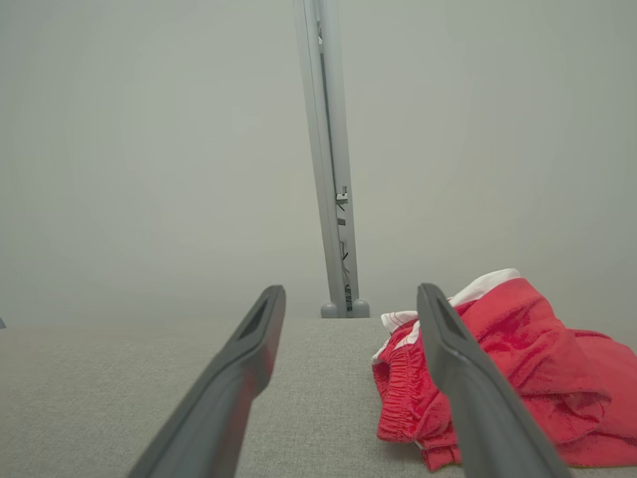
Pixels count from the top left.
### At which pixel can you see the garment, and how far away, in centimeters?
(539, 379), 20.9 cm

